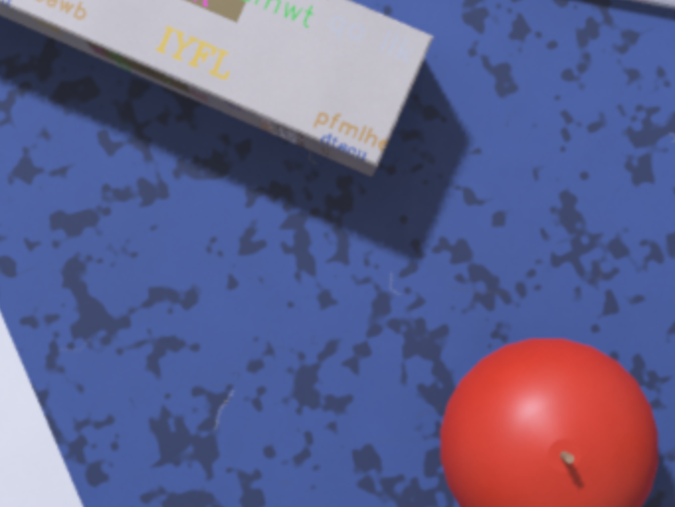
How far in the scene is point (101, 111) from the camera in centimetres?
53.8

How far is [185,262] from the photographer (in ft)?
1.763

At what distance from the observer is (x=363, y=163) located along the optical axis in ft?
1.661

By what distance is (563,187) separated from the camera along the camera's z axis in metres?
0.540

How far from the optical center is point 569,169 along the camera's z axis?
54.0 centimetres

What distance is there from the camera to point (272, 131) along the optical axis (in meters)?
0.532
